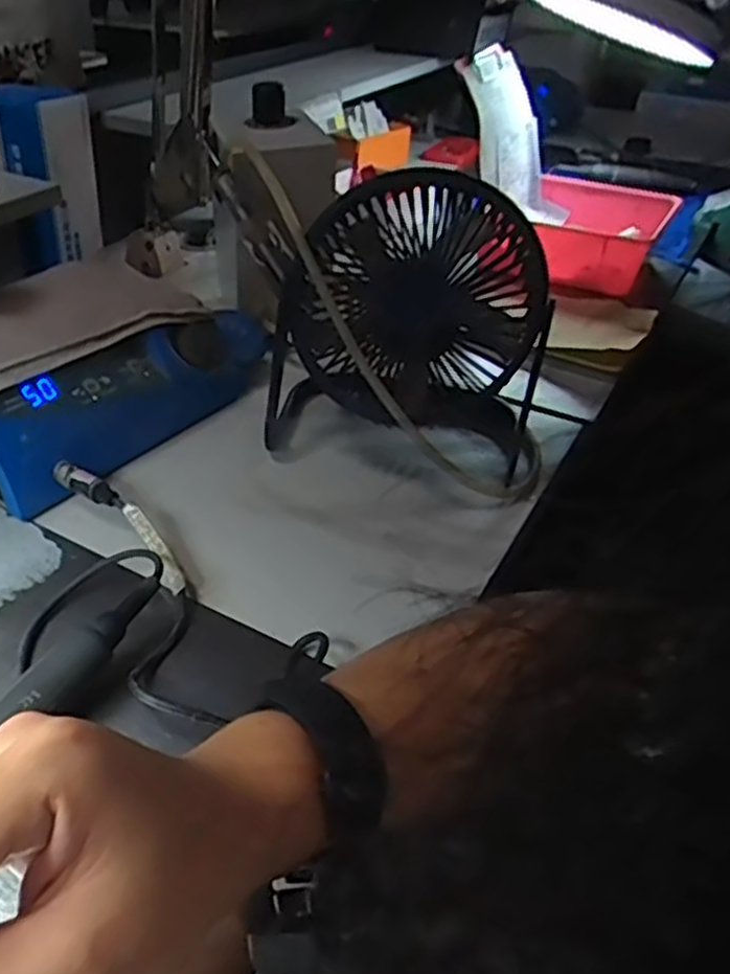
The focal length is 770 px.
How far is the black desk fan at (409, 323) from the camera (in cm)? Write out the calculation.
Opposite edges: (505, 195), (505, 491)
Real size: about 20.9 cm
Apparent size = 491 - 195 = 296 px
Distance from the camera = focal length * real size / apparent size = 770 * 20.9 / 296 = 54.4 cm
